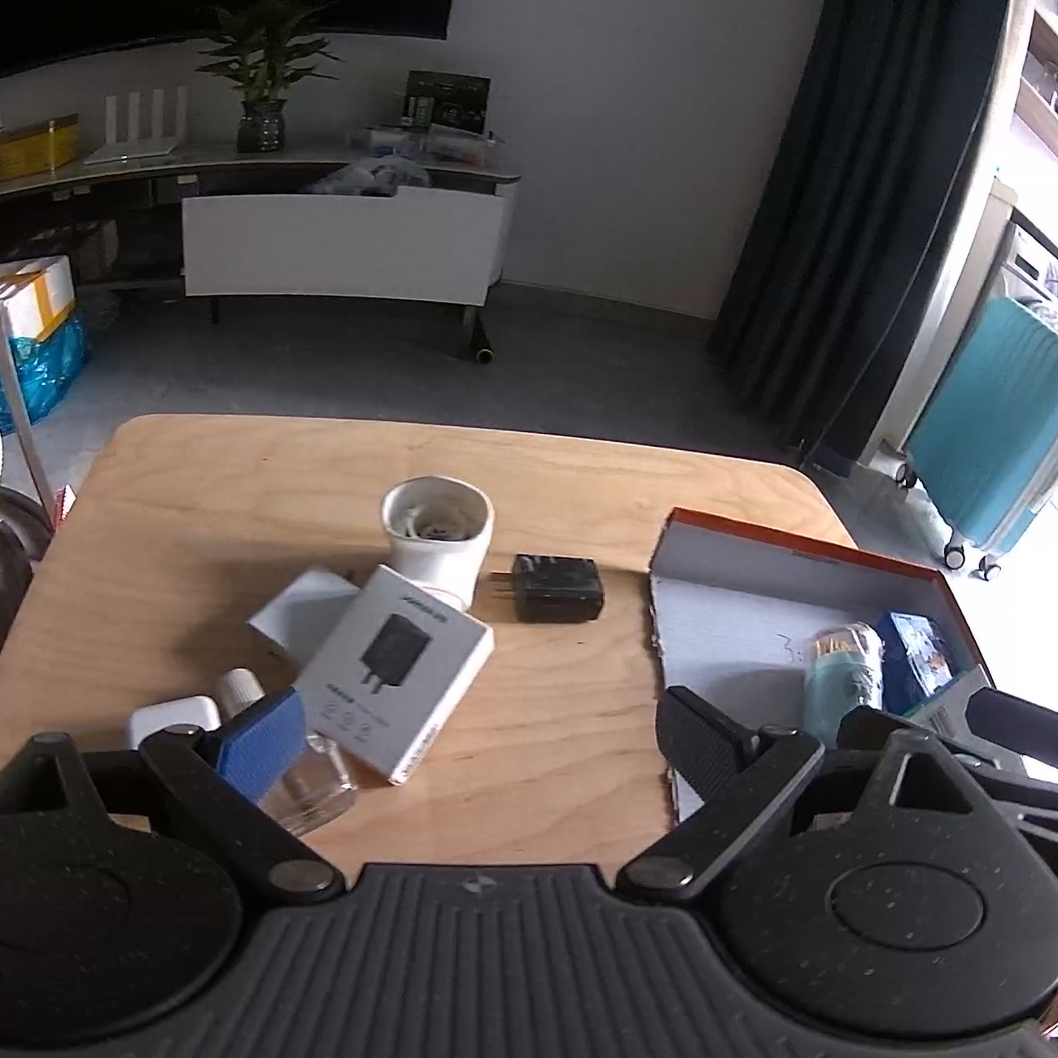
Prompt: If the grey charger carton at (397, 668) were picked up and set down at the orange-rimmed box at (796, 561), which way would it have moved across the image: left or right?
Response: right

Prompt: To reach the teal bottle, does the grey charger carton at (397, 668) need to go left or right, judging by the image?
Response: right

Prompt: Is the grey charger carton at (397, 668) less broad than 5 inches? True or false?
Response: true

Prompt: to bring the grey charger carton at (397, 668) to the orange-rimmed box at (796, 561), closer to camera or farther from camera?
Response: farther

